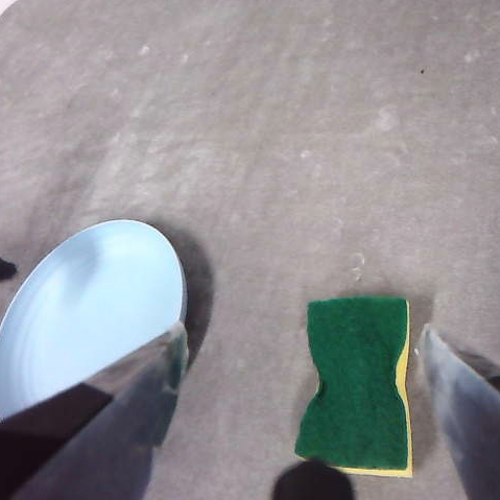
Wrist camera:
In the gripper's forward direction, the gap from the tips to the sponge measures 11.9 cm.
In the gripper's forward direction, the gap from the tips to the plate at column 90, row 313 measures 26.6 cm.
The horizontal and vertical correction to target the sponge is 3.3 cm right and 10.4 cm down.
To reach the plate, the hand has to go left.
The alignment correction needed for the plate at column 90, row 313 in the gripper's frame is 19.6 cm left and 13.9 cm down.
